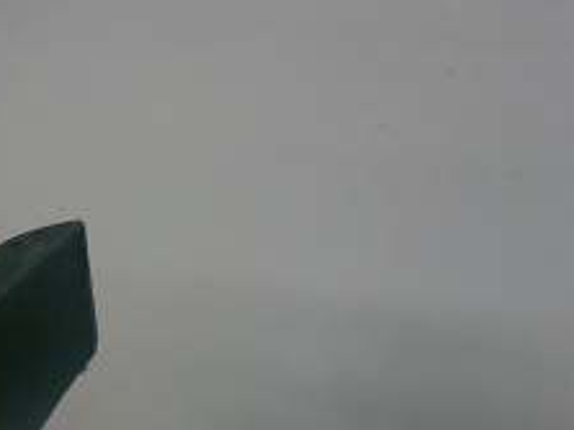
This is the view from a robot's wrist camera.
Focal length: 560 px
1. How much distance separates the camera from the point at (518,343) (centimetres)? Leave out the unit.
18.2
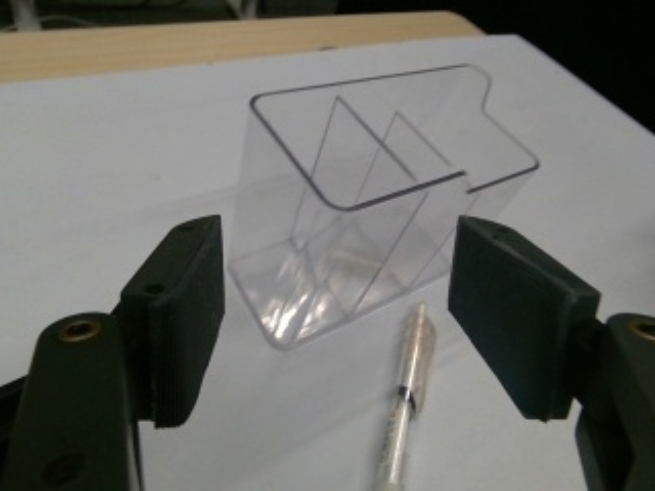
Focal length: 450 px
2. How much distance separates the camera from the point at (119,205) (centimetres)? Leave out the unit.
24.2
